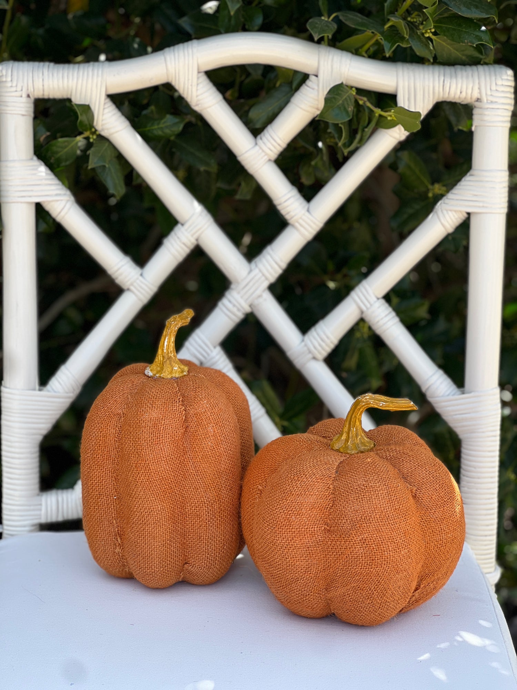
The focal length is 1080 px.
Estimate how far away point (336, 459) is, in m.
0.880
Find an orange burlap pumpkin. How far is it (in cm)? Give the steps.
Pixel: (165, 469)
Opposite edges: (157, 585), (186, 309)
Apparent span = √((186 − 157)² + (585 − 309)²) = 278 px
True span ≈ 23.6 cm
Distance = focal length × true span / apparent span = 1080 × 23.6 / 278 = 91.7 cm
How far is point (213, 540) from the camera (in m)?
0.930
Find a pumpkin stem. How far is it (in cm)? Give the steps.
Pixel: (355, 426)
Opposite edges: (333, 450), (406, 397)
Apparent span = √((406 − 333)² + (450 − 397)²) = 90 px
True span ≈ 7.4 cm
Distance = focal length × true span / apparent span = 1080 × 7.4 / 90 = 88.8 cm
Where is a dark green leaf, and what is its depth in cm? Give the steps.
Pixel: (462, 30)
Opposite edges: (434, 20), (491, 40)
Apparent span = √((491 − 434)² + (40 − 20)²) = 60 px
True span ≈ 5.7 cm
Distance = focal length × true span / apparent span = 1080 × 5.7 / 60 = 102.6 cm
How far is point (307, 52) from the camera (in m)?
1.041
